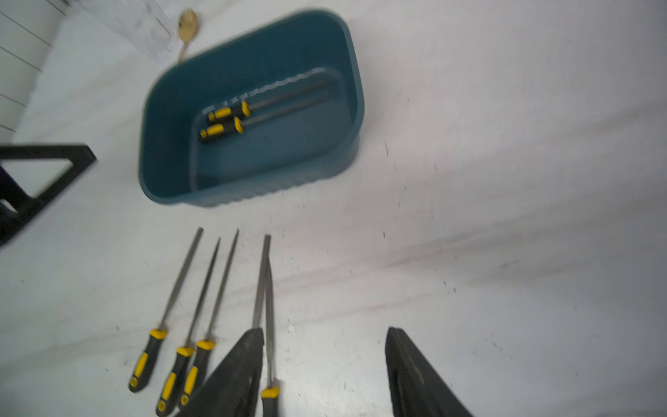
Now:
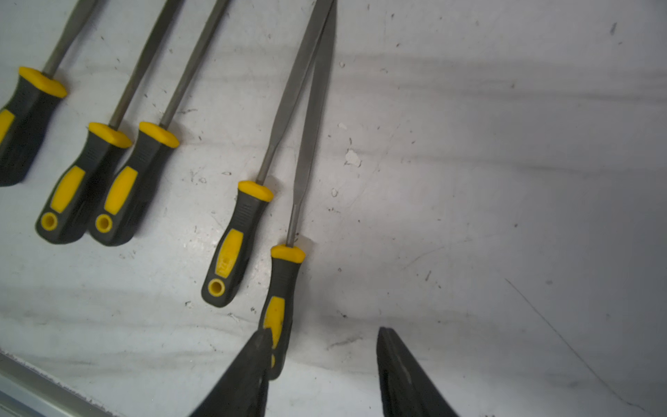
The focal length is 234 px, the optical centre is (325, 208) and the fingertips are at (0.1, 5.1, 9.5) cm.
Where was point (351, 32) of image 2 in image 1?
[277, 270]
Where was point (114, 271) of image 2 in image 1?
out of view
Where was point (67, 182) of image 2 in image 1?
[168, 382]
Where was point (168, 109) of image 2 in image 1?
[208, 329]
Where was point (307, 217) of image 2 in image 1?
[276, 366]
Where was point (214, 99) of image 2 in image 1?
[227, 318]
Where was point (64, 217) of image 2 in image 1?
[168, 401]
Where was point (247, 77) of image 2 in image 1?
[239, 303]
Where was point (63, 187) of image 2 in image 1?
[167, 386]
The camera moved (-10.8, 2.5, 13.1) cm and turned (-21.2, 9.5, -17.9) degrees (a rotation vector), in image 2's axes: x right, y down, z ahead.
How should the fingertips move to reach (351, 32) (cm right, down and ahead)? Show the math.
Same point in image 1: (277, 270)
Lens distortion: small, but non-square pixels can throw off triangulation
Depth by eye ≈ 11.5 cm
Right of the camera ≈ 1.3 cm
Down from the camera ≈ -8.1 cm
Offset = (right, down, depth) - fingertips = (1.3, -8.1, 11.5) - (0.1, 5.1, 9.5) = (1.2, -13.2, 2.0) cm
Between the fingers? no
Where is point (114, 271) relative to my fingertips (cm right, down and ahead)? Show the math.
Same point in image 1: out of view, so can't triangulate
Depth by eye ≈ 13.0 cm
Right of the camera ≈ -11.8 cm
Down from the camera ≈ 3.3 cm
Offset = (right, down, depth) - fingertips = (-11.8, 3.3, 13.0) - (0.1, 5.1, 9.5) = (-11.9, -1.8, 3.5) cm
Between the fingers? no
